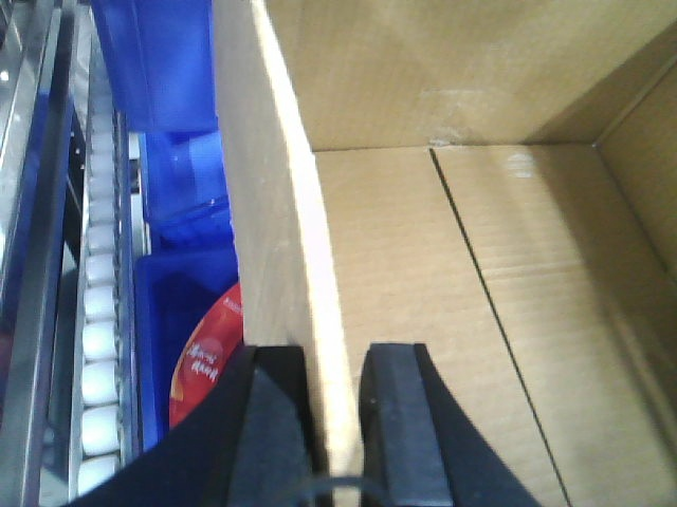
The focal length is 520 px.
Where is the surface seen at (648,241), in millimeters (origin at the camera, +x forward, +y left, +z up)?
(393, -240, -8)

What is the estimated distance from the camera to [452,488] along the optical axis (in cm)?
6.9

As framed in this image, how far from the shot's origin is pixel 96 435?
39.7 centimetres

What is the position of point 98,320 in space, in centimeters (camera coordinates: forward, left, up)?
(45.6, 19.6, -7.8)

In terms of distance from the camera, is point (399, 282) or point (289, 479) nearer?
point (289, 479)

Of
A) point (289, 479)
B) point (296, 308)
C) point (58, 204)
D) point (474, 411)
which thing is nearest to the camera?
point (289, 479)

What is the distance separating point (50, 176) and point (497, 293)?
1.334 feet

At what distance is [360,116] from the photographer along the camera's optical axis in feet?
1.145

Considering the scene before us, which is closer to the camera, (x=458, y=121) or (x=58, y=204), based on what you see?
(x=458, y=121)

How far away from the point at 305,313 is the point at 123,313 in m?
0.414

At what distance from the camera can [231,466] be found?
0.073 metres

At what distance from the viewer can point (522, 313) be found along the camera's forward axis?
0.336 metres

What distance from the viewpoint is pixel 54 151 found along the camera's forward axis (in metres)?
0.505

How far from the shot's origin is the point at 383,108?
0.345 m

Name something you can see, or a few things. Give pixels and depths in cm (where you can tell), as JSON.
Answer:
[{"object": "large open brown cardboard carton", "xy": [444, 275], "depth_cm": 34.1}, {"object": "red printed packet", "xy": [206, 360]}]

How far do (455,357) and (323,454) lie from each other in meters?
0.248

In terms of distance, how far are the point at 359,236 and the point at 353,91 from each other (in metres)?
0.093

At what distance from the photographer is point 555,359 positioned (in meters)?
0.325
